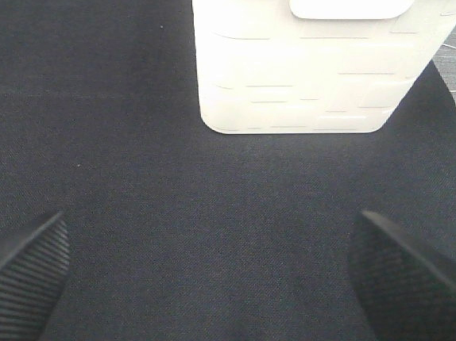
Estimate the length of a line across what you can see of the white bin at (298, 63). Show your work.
True size ≈ 21.5 cm
Edges: (195, 47), (439, 47)
Size in the image = 439 − 195 = 244 px
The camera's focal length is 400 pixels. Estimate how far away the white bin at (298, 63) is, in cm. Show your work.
Distance = focal length × true size ÷ size in the image = 400 × 21.5 ÷ 244 = 35.2 cm
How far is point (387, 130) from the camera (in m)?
0.468
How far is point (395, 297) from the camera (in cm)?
9.4
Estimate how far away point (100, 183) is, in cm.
40.6
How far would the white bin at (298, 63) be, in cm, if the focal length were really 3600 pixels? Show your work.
Distance = focal length × true size ÷ size in the image = 3600 × 21.5 ÷ 244 = 317.2 cm
